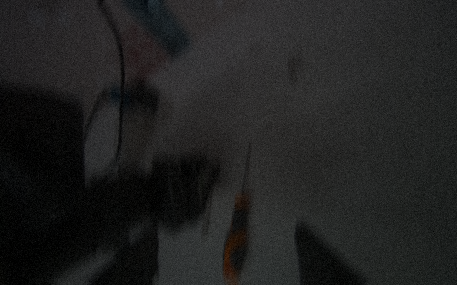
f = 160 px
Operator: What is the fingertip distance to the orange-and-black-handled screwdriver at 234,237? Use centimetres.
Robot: 10.4 centimetres
